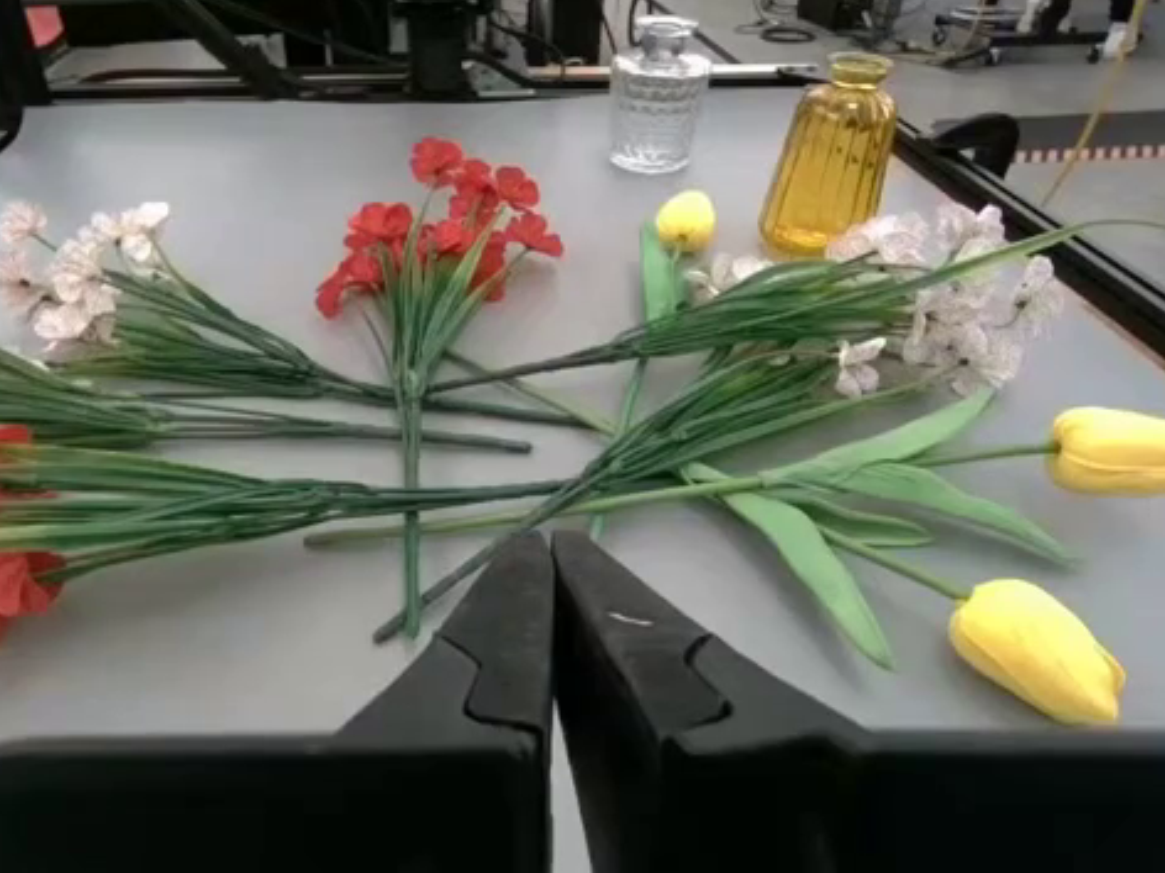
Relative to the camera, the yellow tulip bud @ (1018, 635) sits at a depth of 9.6 in.
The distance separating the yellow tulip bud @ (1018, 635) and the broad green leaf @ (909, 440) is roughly 4.3 in.
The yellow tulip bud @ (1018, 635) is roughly 1.2 in across.
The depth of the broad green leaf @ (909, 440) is 13.2 in.
